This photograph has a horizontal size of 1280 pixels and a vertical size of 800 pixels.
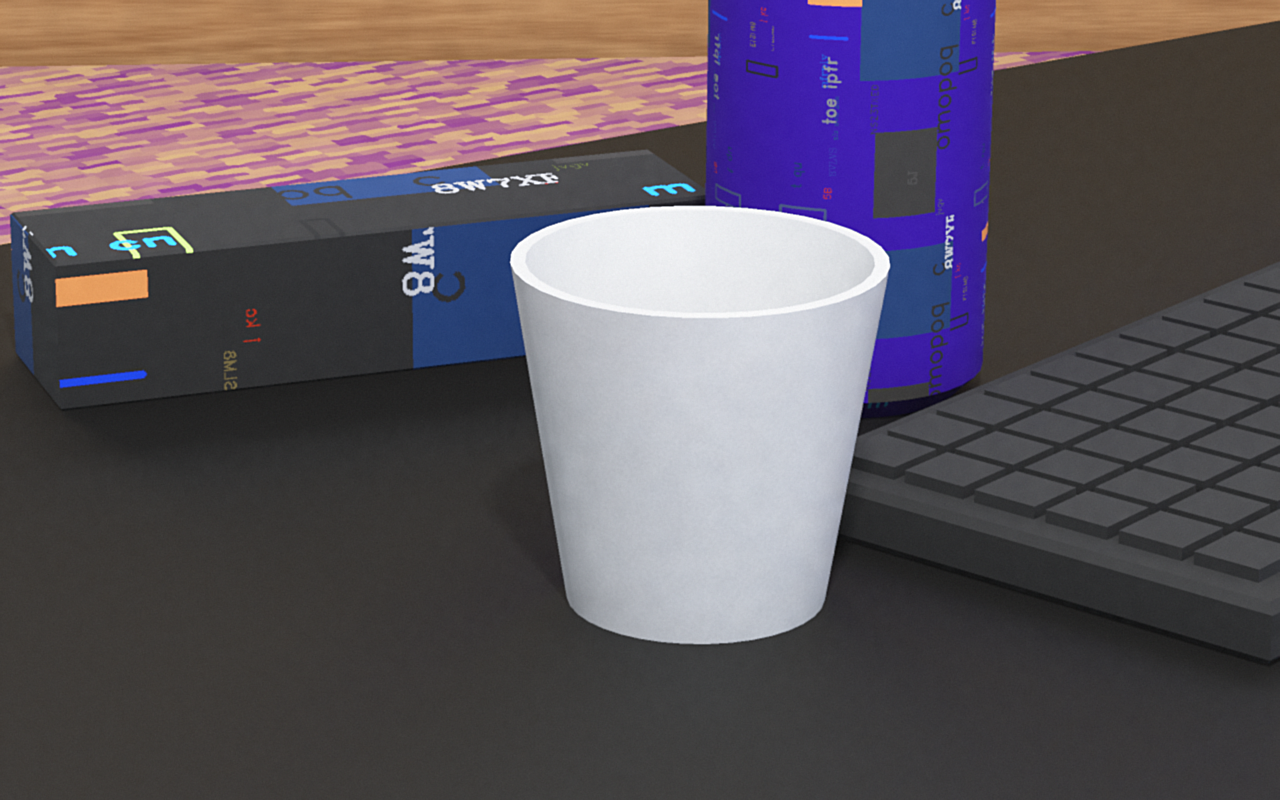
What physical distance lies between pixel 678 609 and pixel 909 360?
0.503ft

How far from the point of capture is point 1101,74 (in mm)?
1314

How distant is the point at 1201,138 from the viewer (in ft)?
4.074

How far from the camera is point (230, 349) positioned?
3.304 ft

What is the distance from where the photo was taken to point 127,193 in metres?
3.371

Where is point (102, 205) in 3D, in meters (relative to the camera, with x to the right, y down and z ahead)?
(-0.135, -0.049, 1.030)

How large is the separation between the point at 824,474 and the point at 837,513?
17 millimetres

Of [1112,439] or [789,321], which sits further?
[1112,439]

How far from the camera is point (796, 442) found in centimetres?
84.3

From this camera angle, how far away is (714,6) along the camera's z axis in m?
0.982

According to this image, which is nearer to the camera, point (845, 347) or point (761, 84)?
point (845, 347)

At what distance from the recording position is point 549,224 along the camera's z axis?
1.029 meters

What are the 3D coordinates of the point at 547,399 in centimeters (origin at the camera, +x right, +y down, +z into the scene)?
(-1.9, 0.0, 85.4)

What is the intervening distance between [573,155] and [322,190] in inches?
7.29

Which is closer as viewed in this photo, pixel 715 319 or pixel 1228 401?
pixel 715 319

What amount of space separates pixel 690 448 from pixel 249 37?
9.777 ft

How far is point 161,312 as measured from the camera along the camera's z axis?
0.997m
